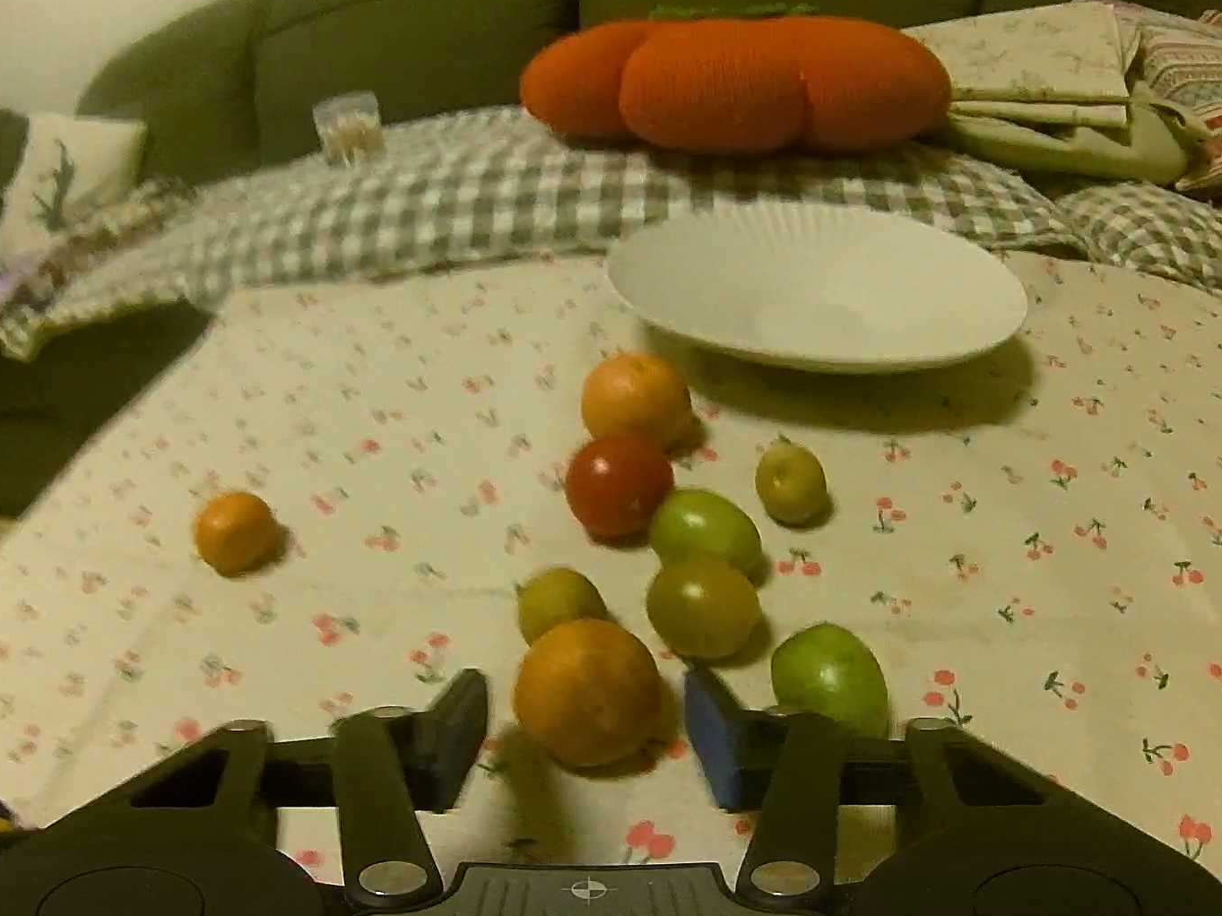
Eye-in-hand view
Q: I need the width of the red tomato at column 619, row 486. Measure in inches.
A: 1.3
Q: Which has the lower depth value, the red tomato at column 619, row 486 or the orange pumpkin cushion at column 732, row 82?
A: red tomato
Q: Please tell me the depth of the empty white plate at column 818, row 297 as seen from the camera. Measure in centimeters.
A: 35.2
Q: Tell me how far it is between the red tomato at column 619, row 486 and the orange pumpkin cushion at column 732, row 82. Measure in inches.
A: 12.9
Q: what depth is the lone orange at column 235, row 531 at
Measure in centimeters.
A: 23.8
